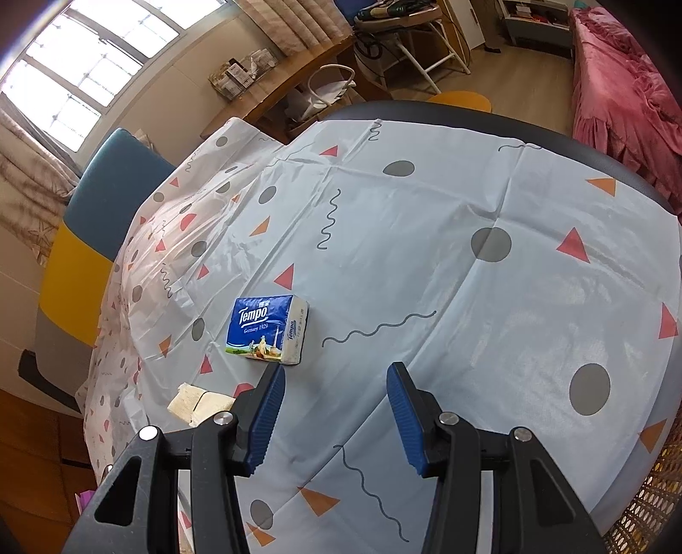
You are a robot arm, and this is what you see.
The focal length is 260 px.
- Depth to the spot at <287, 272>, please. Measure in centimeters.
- 25 cm
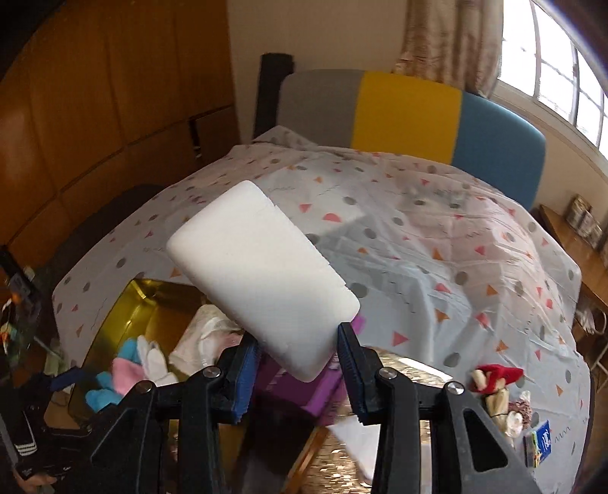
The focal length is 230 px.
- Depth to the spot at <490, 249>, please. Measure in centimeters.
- 37 cm
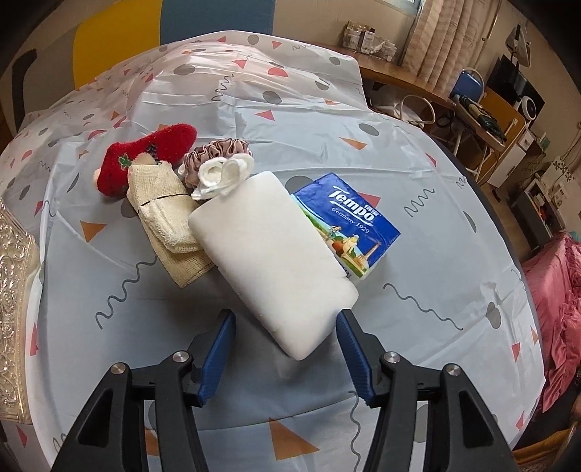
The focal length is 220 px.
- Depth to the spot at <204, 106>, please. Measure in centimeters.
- 22 cm
